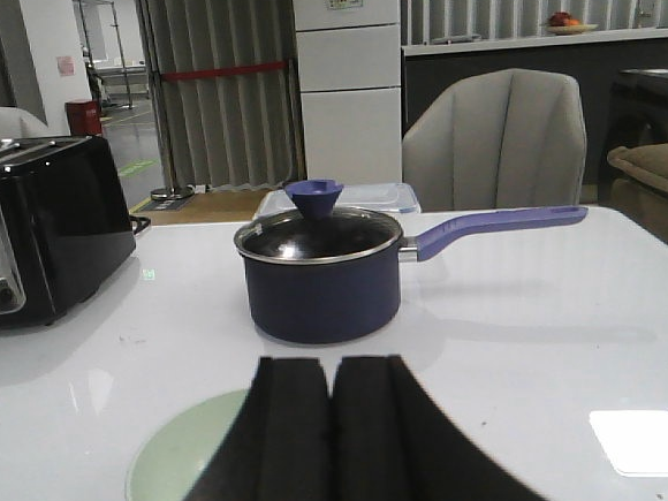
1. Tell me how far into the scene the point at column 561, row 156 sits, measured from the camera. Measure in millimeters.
1396 millimeters.
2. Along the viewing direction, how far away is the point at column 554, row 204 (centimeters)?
141 centimeters.
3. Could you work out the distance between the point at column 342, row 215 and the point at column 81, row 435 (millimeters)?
317 millimeters.
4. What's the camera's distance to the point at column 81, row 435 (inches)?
17 inches.
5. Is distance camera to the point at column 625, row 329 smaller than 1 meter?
Yes.
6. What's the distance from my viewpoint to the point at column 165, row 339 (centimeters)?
58 centimeters.
